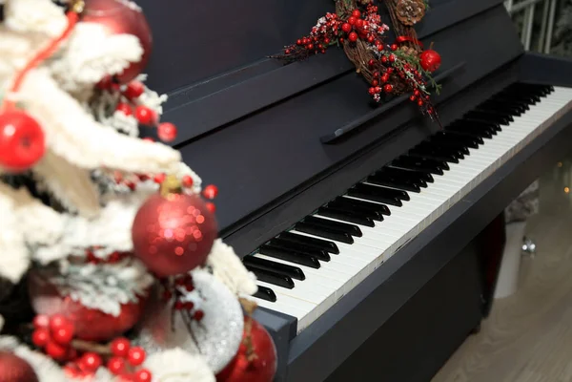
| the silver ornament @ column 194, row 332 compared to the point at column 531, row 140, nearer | the silver ornament @ column 194, row 332 |
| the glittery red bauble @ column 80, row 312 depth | 3 feet |
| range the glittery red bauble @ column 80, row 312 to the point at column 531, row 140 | 4 feet |
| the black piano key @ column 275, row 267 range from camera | 5 feet |
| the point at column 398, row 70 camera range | 6 feet |
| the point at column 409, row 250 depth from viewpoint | 5 feet |
